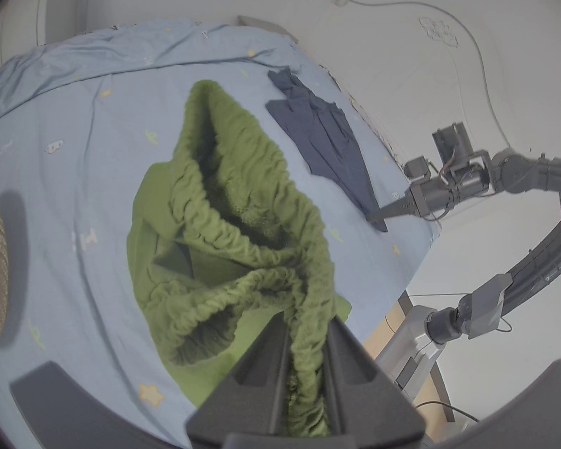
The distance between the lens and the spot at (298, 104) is 53.2 centimeters.
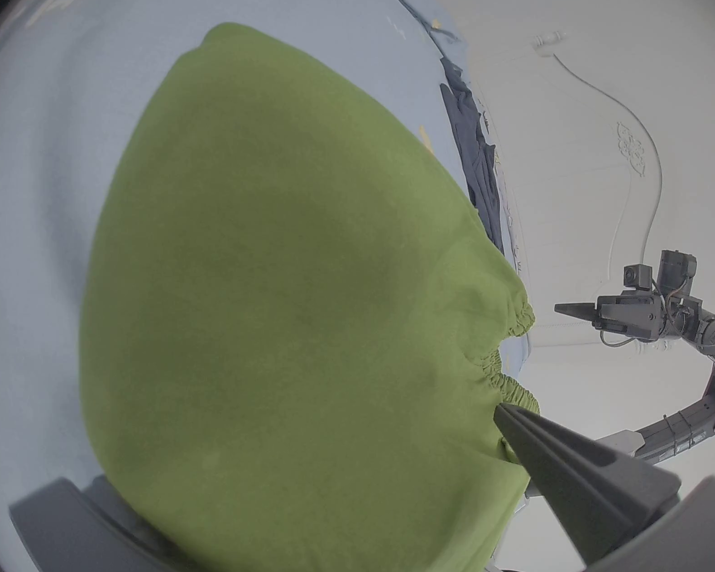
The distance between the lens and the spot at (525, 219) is 72.3 centimeters.
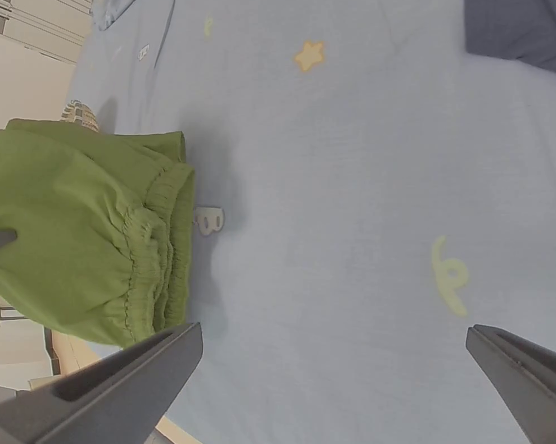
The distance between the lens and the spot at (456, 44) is 16.2 centimeters.
